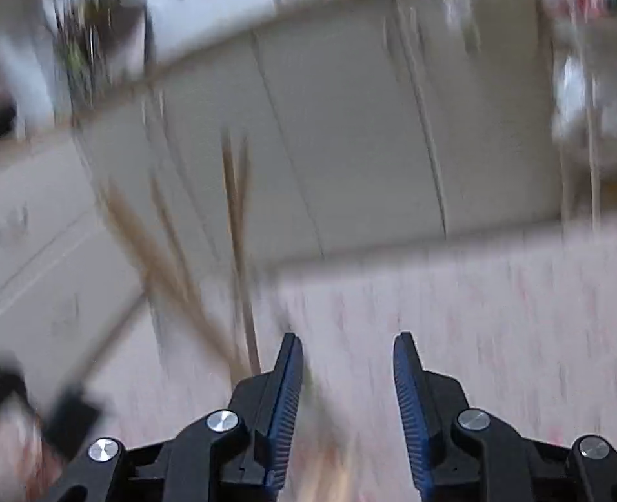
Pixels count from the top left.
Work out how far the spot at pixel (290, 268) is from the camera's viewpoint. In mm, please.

1333

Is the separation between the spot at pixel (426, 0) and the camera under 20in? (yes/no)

No

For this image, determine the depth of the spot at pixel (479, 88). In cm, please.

86.2

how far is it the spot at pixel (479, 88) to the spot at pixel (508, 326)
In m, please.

0.798

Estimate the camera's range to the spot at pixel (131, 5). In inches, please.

55.3

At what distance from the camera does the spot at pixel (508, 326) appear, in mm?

271

